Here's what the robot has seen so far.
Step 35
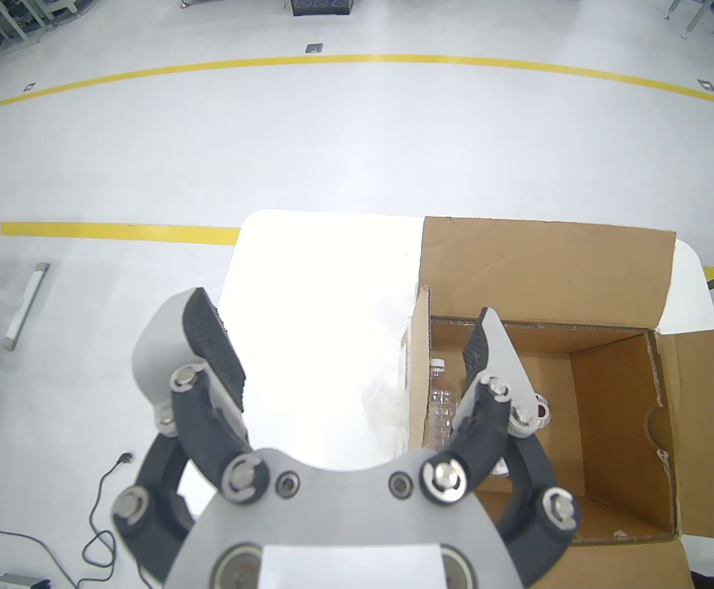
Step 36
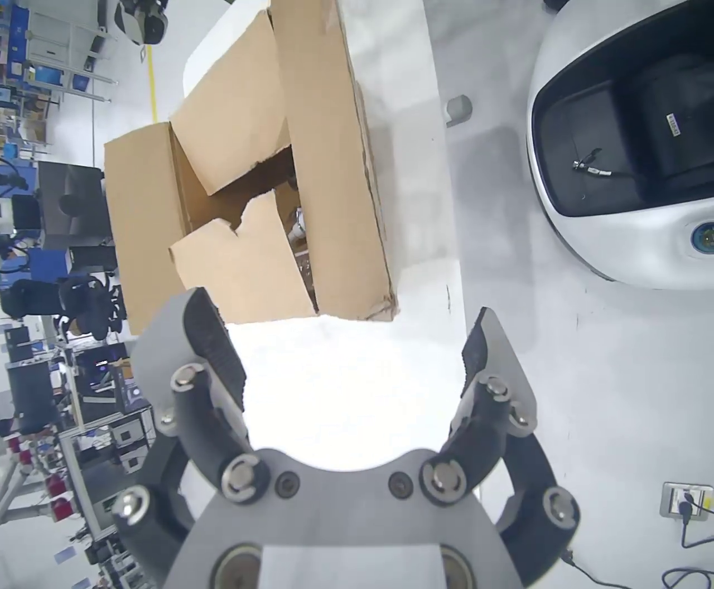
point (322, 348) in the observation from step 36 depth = 479 mm
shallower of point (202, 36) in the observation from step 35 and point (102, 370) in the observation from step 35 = Point (102, 370) in the observation from step 35
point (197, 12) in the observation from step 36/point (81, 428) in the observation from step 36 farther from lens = Point (81, 428) in the observation from step 36
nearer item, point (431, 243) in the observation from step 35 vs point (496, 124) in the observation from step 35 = Point (431, 243) in the observation from step 35
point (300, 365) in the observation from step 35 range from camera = 482 mm
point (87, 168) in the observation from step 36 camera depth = 2751 mm
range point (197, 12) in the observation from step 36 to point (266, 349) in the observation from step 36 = 2559 mm
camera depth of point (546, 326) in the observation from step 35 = 322 mm
